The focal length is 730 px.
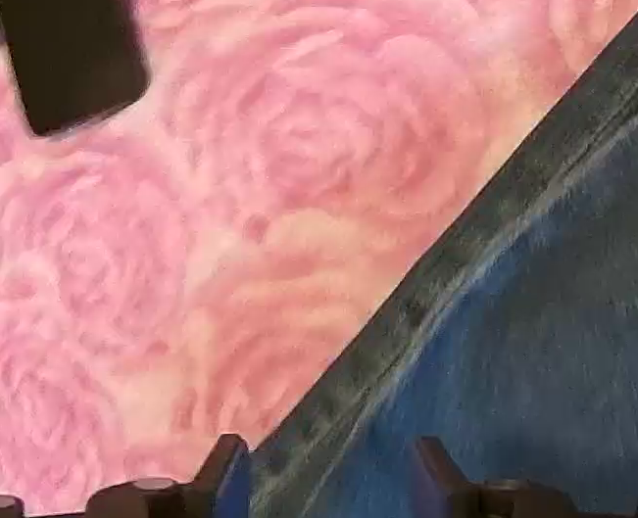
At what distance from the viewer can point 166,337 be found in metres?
0.326

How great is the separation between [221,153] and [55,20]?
0.111 meters

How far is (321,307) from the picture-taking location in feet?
0.928

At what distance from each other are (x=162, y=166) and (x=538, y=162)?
0.566 feet

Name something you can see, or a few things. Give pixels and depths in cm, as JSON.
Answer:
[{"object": "rose-print blanket", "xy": [305, 63], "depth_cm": 28.4}]

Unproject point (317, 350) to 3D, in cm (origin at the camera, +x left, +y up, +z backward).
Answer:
(0.1, -3.5, -28.3)

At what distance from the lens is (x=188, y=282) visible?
317 mm

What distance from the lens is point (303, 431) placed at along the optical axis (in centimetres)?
27.5

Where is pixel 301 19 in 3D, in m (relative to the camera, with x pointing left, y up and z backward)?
(0.007, 0.097, -0.284)

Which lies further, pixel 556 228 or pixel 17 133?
pixel 17 133

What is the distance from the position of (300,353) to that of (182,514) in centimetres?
18.5

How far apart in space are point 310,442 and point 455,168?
0.377ft

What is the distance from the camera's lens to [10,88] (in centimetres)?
35.2

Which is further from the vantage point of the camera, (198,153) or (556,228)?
(198,153)

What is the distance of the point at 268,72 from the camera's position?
29.3 centimetres

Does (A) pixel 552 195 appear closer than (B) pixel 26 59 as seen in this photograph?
Yes

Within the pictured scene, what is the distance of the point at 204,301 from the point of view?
1.028ft

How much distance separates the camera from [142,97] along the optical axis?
0.322m
